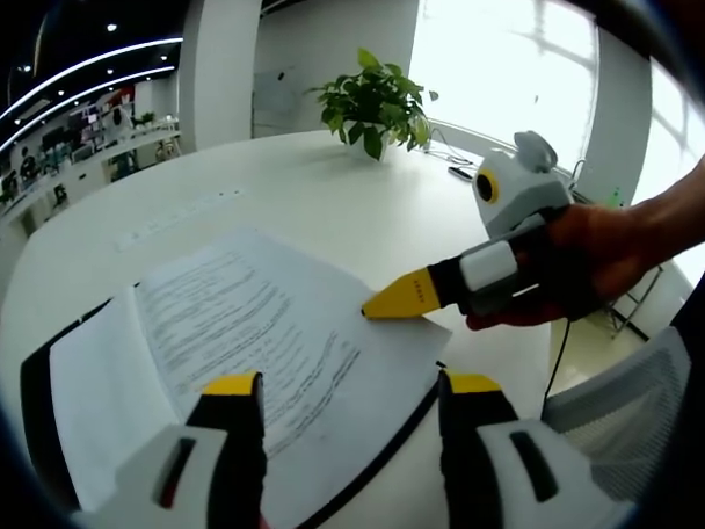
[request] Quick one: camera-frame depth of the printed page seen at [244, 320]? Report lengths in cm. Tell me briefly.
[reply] Roughly 20.8 cm from the viewpoint.
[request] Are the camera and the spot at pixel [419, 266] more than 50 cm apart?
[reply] Nope
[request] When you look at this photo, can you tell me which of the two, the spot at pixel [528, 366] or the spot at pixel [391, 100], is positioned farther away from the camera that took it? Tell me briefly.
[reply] the spot at pixel [391, 100]
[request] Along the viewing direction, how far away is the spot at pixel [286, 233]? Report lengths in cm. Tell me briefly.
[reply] Around 34.5 cm.
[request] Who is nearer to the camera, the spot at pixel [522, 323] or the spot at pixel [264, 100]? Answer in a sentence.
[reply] The nearer one is the spot at pixel [522, 323].
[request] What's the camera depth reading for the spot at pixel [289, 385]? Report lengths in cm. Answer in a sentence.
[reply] It's about 16.6 cm away.
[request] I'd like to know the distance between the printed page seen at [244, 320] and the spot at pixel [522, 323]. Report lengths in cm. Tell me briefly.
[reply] Approximately 23.7 cm.
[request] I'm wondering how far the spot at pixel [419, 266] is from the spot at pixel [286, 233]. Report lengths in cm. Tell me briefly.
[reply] Around 19.2 cm.
